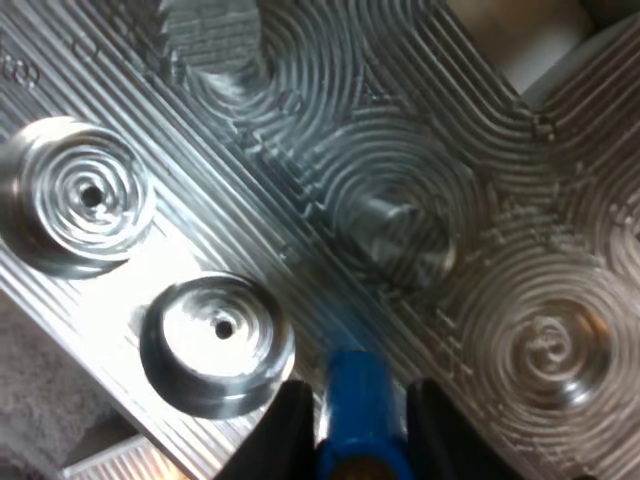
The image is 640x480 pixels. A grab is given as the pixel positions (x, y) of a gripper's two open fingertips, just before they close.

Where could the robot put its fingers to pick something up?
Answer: [[341, 286], [439, 162]]

